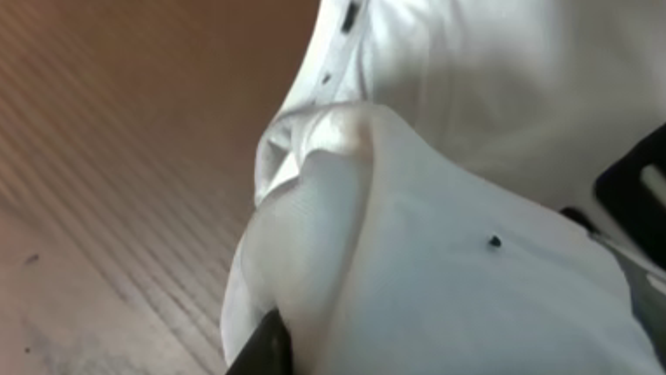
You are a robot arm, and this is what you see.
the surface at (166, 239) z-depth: 9.9 in
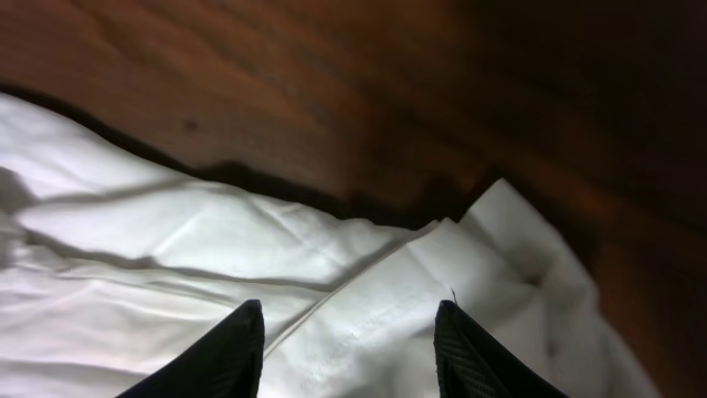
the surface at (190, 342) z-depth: 5.7 in
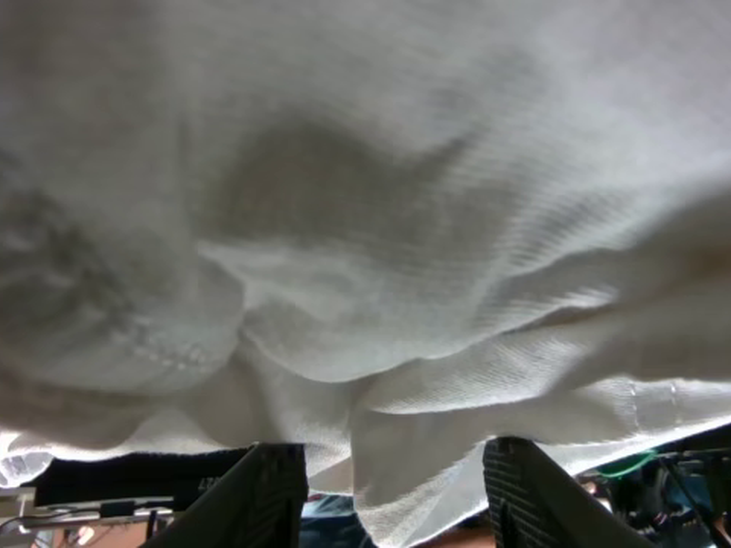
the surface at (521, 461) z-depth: 2.9 in
